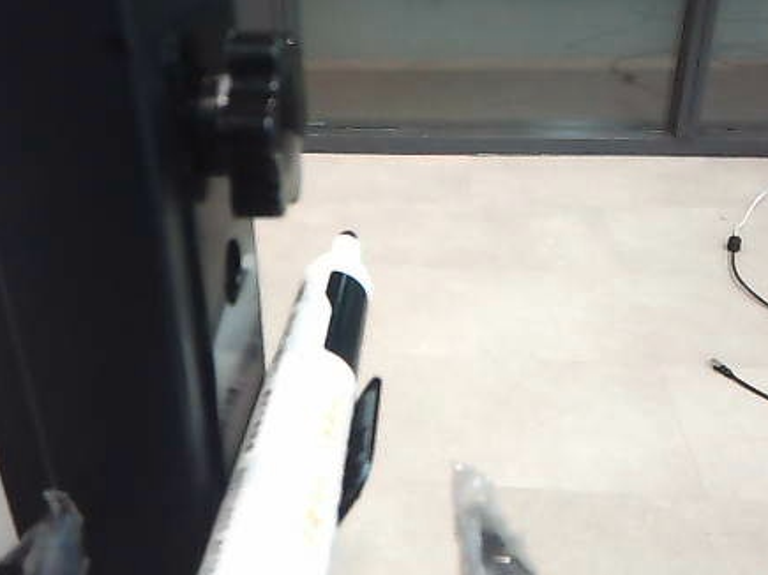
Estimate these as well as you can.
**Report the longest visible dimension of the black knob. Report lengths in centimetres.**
2.2 centimetres.

